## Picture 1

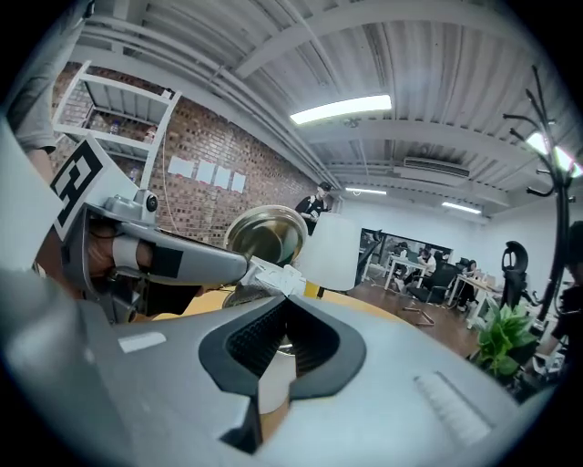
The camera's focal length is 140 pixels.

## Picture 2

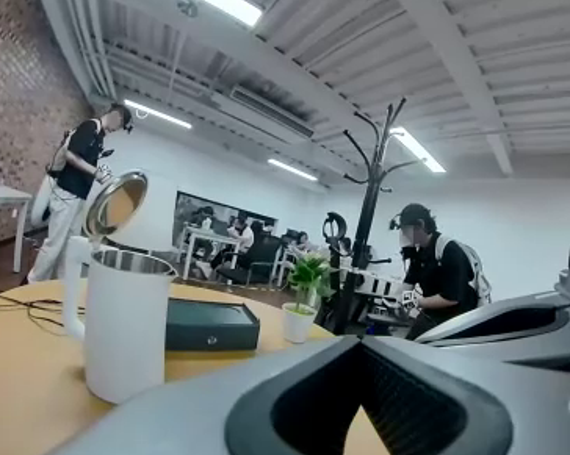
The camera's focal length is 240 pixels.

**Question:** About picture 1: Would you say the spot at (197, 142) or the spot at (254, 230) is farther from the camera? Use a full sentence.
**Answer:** Comparing how far the spot at (197, 142) and the spot at (254, 230) are from the camera, the farther is the spot at (197, 142).

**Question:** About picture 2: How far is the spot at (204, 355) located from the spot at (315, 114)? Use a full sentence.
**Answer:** The spot at (315, 114) lies at a distance from the spot at (204, 355) of about 3.71 m.

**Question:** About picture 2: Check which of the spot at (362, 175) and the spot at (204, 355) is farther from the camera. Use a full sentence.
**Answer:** Comparing how far the spot at (362, 175) and the spot at (204, 355) are from the camera, the farther is the spot at (362, 175).

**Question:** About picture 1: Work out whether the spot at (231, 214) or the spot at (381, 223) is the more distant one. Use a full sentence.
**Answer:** Between the spot at (231, 214) and the spot at (381, 223), the more distant from the lens is the spot at (381, 223).

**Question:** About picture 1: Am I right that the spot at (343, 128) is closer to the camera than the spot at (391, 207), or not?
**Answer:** yes

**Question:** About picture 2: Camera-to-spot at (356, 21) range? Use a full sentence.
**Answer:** In camera coordinates, the spot at (356, 21) has a depth of 1.63 m.

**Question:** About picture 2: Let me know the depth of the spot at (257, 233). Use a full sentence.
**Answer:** The camera is separated from the spot at (257, 233) by 4.15 m.

